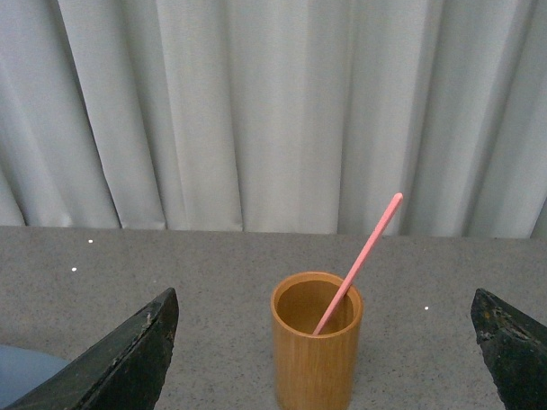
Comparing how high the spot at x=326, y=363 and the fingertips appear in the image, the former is lower.
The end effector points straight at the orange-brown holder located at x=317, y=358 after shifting 1.5cm right and 17.8cm down.
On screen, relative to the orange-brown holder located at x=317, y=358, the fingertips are higher.
